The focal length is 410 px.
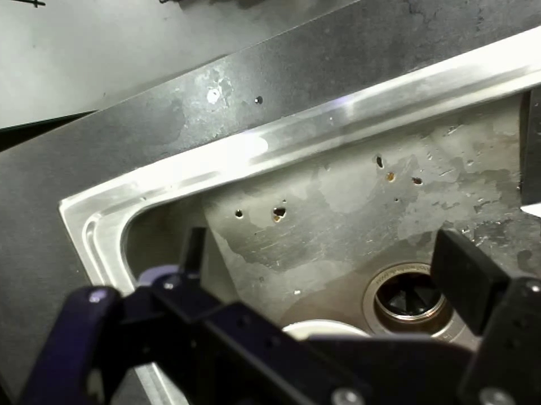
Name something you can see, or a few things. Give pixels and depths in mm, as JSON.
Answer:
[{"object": "drain", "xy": [409, 297], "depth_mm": 540}]

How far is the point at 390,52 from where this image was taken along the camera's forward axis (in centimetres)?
28.6

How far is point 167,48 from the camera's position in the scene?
3.840 feet

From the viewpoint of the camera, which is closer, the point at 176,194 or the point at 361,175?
the point at 176,194

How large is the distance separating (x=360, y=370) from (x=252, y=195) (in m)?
0.389

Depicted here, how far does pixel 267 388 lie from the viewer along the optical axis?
0.253 ft

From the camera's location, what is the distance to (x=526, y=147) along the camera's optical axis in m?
0.408

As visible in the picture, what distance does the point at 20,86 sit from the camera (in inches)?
50.51

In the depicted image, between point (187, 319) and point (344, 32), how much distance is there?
25.0cm

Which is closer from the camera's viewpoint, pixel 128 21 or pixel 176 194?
pixel 176 194

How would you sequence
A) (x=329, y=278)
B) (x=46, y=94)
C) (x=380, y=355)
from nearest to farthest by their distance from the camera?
(x=380, y=355)
(x=329, y=278)
(x=46, y=94)

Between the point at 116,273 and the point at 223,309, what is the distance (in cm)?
31.4

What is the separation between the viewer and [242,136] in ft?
1.038

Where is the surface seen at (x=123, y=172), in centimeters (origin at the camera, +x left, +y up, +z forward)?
(12.6, 2.5, 34.7)

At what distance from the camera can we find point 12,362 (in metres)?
0.442

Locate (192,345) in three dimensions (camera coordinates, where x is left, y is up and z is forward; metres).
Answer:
(0.018, -0.033, 0.096)

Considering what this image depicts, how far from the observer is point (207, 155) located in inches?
12.80

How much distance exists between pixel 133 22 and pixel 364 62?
3.530ft
